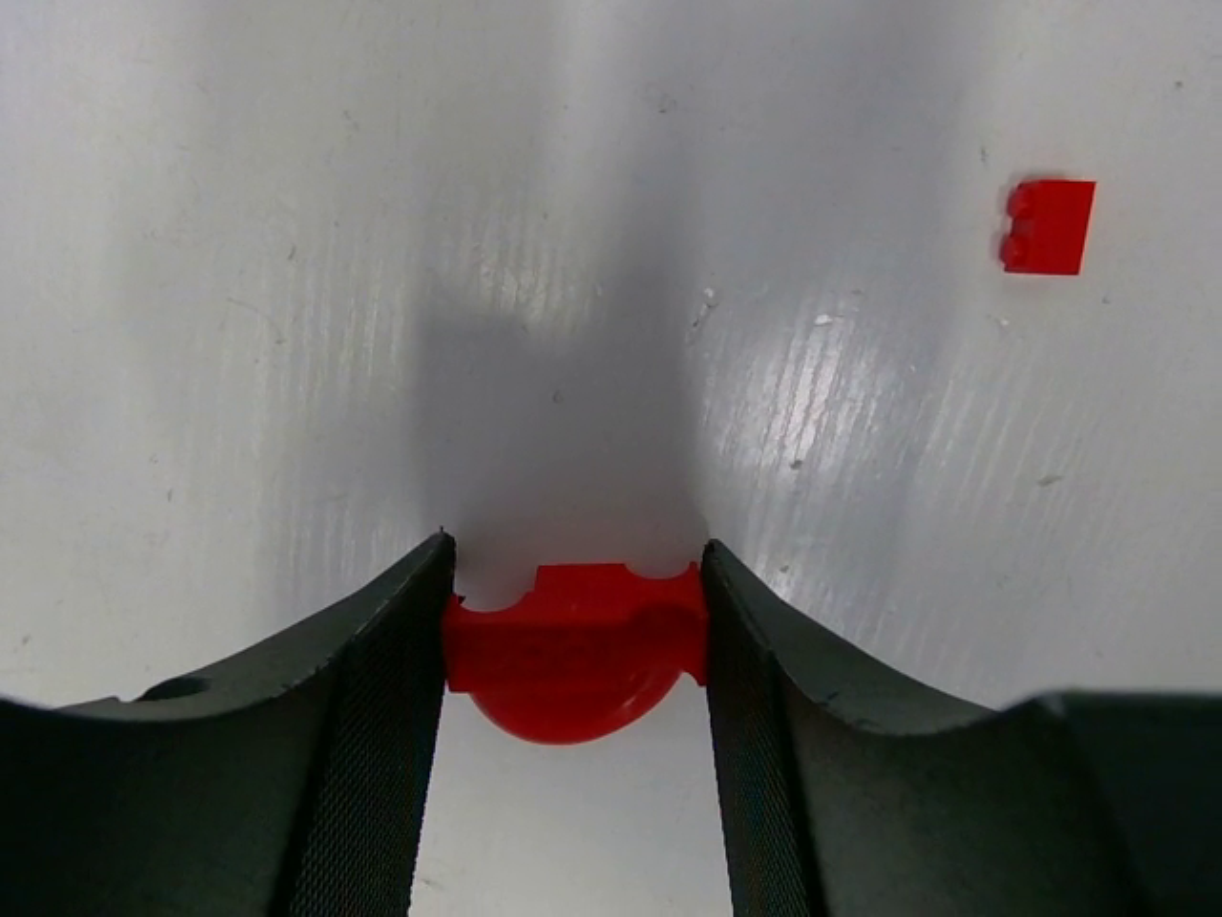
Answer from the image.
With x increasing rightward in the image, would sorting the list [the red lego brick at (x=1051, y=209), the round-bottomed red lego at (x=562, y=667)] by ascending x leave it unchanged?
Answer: no
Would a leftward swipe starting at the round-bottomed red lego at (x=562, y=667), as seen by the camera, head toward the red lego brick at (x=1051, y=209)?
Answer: no
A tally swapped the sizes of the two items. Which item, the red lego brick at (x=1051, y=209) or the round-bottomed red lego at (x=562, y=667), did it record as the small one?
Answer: the round-bottomed red lego
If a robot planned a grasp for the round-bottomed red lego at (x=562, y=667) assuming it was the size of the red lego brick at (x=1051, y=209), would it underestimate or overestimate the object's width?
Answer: underestimate
